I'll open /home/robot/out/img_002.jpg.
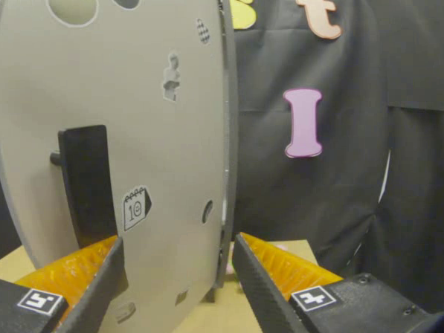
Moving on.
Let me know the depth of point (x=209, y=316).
Approximately 552 millimetres.
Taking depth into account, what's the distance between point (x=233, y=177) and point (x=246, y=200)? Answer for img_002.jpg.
About 619 millimetres, straight-line.
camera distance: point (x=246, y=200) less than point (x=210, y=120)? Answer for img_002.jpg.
No.
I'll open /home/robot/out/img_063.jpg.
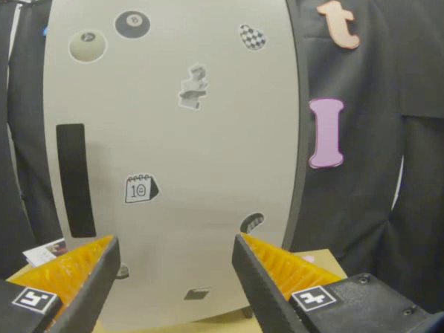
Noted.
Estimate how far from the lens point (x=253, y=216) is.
Approximately 388 millimetres.
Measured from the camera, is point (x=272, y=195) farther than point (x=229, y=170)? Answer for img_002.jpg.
Yes.
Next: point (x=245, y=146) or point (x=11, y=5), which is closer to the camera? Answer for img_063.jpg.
Should be point (x=245, y=146).
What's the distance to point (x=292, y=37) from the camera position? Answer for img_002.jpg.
Point (x=292, y=37) sits about 862 millimetres away.
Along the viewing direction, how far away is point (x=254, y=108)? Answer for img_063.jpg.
It's roughly 341 millimetres from the lens.
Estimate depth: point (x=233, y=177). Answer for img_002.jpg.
470 millimetres.
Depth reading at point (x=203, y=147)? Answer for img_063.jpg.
Estimated at 318 millimetres.
